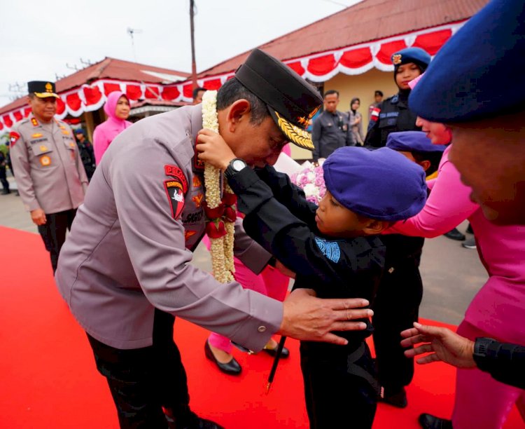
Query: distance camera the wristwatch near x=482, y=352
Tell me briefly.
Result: The wristwatch near x=482, y=352 sits about 33.7 inches away.
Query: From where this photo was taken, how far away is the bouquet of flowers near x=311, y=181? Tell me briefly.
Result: Maybe 53.6 inches.
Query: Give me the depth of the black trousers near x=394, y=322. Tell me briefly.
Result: Estimated at 56.2 inches.
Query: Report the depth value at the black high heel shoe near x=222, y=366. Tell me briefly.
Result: Roughly 67.6 inches.
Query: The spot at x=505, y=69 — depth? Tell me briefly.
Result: That's 19.7 inches.
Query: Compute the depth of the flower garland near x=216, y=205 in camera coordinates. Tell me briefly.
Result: Looks like 41.9 inches.
